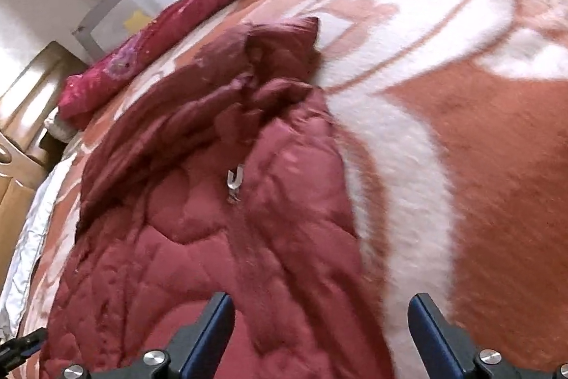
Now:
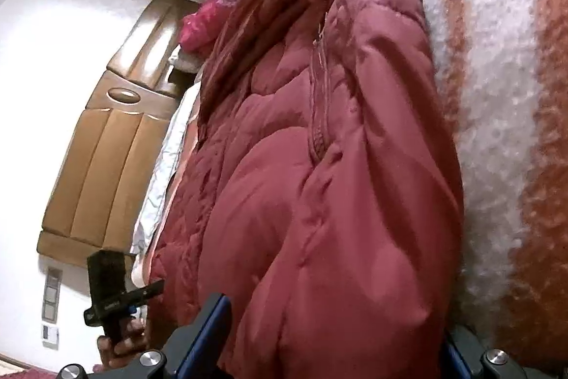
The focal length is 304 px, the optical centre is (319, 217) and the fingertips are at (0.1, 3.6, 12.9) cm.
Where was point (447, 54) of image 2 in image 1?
[369, 255]
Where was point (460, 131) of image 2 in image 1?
[386, 334]
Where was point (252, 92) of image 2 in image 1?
[151, 224]
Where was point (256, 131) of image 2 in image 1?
[175, 292]
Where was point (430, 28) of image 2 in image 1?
[354, 221]
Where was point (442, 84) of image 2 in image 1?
[366, 287]
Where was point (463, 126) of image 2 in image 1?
[388, 329]
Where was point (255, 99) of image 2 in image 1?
[160, 239]
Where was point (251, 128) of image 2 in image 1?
[167, 285]
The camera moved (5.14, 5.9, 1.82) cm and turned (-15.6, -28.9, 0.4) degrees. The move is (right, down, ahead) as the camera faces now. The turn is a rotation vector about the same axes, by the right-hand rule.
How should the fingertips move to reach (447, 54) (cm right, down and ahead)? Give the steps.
Match in image 1: (369, 255)
Lens distortion: too large to triangulate
Depth by eye ≈ 12.4 cm
Right of the camera ≈ 6.3 cm
Down from the camera ≈ -8.0 cm
From the fingertips = (right, down, depth) − fingertips = (6.3, -8.0, 12.4) − (0.1, 3.6, 12.9) = (6.2, -11.6, -0.5) cm
Between the fingers? no
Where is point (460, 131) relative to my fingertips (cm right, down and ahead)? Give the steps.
Match in image 1: (386, 334)
Lens distortion: too large to triangulate
Depth by eye ≈ 11.3 cm
Right of the camera ≈ 5.9 cm
Down from the camera ≈ -3.5 cm
From the fingertips = (right, down, depth) − fingertips = (5.9, -3.5, 11.3) − (0.1, 3.6, 12.9) = (5.8, -7.1, -1.6) cm
Between the fingers? no
